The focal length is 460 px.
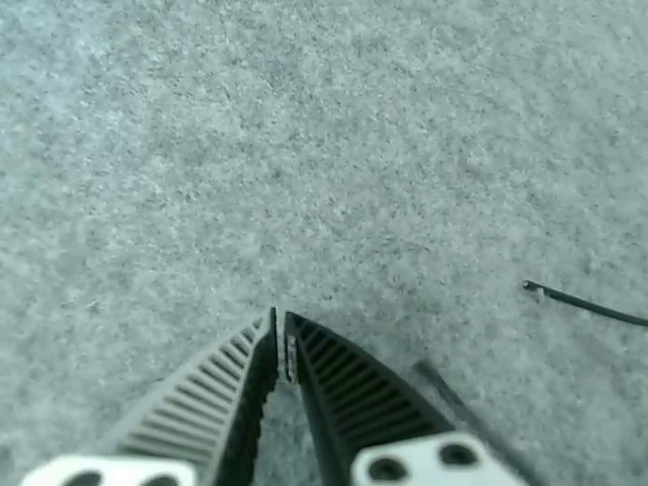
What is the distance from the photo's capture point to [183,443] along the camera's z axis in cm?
8.2

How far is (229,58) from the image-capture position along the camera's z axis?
17.9 cm

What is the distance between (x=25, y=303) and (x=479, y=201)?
0.560 feet

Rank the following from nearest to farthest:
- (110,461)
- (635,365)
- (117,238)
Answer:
(110,461) < (117,238) < (635,365)

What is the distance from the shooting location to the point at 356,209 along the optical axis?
178 millimetres

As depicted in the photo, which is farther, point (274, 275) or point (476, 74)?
point (476, 74)

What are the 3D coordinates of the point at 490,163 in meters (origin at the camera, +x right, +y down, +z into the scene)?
(0.075, -0.036, 0.204)

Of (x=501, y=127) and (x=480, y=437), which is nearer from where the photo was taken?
(x=480, y=437)

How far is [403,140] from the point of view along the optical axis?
0.193m

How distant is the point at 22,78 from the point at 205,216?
0.075 m

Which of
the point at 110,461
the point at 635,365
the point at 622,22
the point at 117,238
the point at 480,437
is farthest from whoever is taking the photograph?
the point at 622,22

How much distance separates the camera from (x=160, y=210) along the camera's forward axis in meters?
0.155

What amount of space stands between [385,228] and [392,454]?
114mm

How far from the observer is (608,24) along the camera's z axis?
0.257m

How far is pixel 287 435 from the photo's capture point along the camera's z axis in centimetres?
14.8

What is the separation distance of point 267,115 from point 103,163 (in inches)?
2.43

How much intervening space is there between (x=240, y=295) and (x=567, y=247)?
0.147 m

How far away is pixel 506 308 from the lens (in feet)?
0.613

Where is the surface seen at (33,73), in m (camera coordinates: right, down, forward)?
(-0.097, -0.058, 0.154)

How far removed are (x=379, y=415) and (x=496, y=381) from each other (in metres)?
0.106

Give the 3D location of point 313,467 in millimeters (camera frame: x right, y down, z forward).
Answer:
(-3, 72, 147)

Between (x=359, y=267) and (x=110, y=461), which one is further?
(x=359, y=267)

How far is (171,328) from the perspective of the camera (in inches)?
5.76
